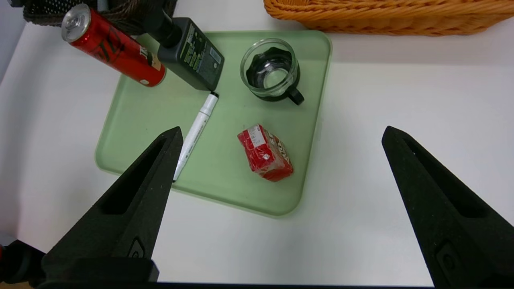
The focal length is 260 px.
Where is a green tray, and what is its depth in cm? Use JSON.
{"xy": [149, 110], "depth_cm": 45.5}
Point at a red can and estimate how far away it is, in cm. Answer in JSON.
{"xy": [91, 34], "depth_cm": 33.7}
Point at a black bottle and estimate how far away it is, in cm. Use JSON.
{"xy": [190, 55], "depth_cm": 34.9}
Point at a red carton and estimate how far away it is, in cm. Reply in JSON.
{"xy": [265, 149], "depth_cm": 26.7}
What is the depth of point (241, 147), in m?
0.379
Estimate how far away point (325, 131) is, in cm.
34.7
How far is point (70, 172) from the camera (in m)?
0.477
